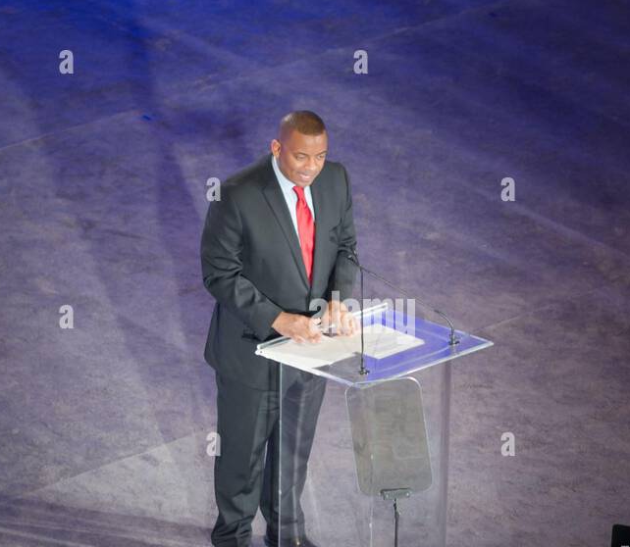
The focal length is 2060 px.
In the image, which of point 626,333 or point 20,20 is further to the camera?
point 20,20

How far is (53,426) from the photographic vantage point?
743 cm

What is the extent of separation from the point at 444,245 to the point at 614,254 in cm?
72

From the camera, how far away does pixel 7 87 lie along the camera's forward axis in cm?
1010

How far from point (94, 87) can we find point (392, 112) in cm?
146

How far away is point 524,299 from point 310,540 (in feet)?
6.72

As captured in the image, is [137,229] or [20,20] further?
[20,20]

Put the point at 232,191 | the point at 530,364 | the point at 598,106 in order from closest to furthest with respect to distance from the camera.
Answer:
the point at 232,191 → the point at 530,364 → the point at 598,106

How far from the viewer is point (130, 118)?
9798 mm

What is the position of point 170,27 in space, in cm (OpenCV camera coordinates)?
(-75, -127, 1077)

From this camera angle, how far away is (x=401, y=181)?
928cm

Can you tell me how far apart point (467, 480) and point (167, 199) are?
8.14 feet

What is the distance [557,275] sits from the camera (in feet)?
27.9

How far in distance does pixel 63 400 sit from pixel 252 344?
159 cm

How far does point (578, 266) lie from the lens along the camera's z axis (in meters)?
8.60

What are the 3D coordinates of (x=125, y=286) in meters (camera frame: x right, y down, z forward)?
(-0.77, 0.05, 8.37)

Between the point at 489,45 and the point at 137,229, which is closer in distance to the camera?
the point at 137,229

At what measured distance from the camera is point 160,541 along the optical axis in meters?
6.82

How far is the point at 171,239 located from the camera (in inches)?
344

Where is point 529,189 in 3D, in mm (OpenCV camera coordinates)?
(960, -375, 9225)

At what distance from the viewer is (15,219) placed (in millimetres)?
8902

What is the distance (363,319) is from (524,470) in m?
1.37

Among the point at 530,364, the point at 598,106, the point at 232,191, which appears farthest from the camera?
the point at 598,106
